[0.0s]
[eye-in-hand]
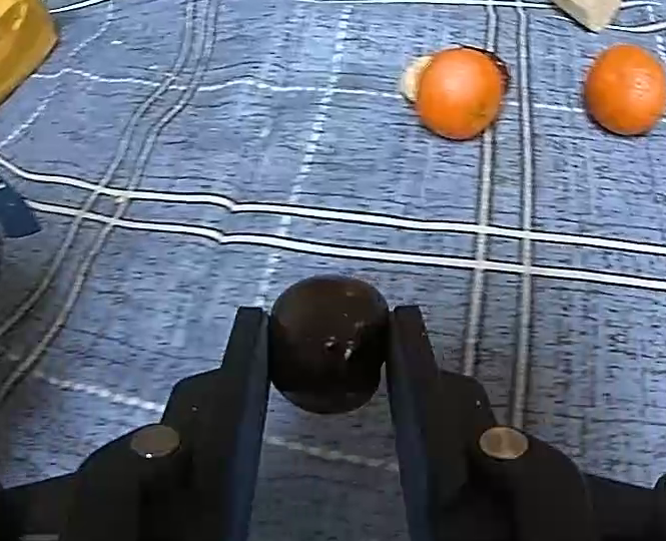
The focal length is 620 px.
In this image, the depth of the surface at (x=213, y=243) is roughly 219 millimeters.
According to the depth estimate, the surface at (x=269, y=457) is 169 millimeters from the camera.
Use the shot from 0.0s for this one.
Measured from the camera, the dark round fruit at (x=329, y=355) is 114 millimeters away.
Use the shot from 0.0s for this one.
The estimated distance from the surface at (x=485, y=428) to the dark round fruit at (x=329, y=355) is 38 millimeters.
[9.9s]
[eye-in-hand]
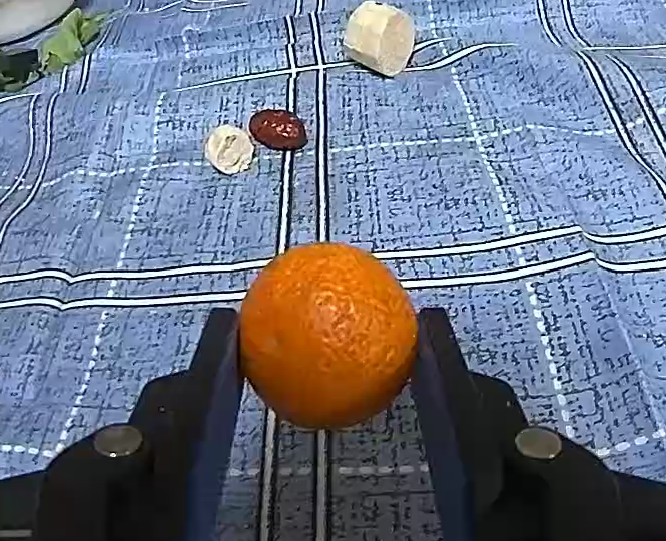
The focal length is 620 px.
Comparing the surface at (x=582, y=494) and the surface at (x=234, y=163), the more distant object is the surface at (x=234, y=163).
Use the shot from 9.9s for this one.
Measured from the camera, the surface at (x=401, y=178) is 258 millimeters away.
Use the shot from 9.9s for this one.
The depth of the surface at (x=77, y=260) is 250 millimeters.
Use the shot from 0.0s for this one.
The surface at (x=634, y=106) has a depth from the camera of 208 millimeters.
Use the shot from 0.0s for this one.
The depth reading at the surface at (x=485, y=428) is 83 millimeters.
